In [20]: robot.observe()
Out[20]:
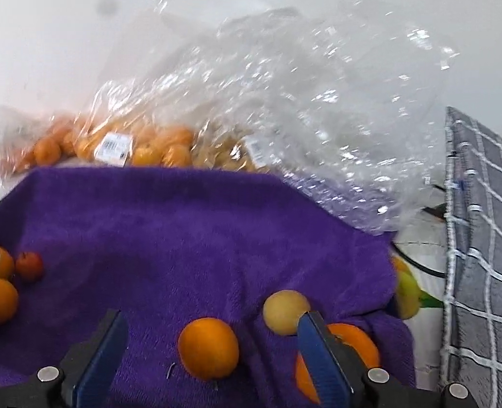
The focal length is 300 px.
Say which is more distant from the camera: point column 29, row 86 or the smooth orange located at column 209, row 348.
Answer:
Point column 29, row 86
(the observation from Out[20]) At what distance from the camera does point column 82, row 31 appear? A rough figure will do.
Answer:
About 33 cm
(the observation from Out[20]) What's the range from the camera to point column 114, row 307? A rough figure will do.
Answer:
About 17 cm
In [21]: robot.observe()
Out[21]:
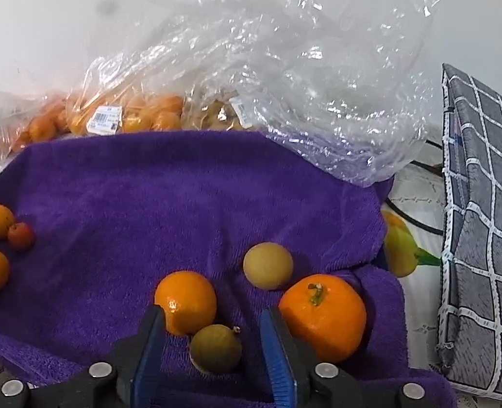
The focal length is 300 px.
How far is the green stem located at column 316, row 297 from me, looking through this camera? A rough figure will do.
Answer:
About 12 cm
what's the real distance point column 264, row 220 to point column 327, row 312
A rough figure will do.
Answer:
About 10 cm
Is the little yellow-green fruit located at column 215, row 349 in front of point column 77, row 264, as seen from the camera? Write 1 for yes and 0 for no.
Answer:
1
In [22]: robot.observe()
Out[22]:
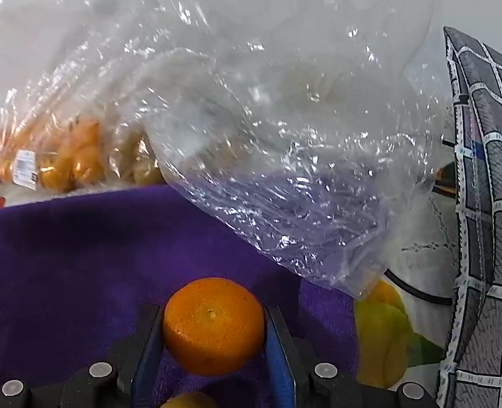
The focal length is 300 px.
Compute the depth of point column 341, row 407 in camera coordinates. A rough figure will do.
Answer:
About 6 cm
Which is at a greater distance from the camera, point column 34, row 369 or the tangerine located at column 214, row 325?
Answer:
Point column 34, row 369
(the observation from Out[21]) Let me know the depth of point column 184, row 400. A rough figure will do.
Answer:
About 9 cm
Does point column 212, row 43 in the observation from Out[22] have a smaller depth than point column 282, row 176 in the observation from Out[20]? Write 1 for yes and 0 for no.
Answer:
1
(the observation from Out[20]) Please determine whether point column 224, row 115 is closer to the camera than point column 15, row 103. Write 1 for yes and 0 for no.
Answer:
1
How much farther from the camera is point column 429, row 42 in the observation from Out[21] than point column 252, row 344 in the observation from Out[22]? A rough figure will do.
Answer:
21 cm
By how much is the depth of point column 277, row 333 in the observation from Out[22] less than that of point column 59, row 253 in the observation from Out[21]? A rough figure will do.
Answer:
8 cm
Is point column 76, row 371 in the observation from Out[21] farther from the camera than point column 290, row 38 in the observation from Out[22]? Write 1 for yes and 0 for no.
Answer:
0
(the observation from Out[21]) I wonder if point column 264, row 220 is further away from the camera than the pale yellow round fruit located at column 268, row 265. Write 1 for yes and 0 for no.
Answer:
1
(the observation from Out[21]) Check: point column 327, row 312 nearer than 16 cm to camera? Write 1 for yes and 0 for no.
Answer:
1
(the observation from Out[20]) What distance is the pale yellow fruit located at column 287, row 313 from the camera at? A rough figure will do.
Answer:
About 15 cm
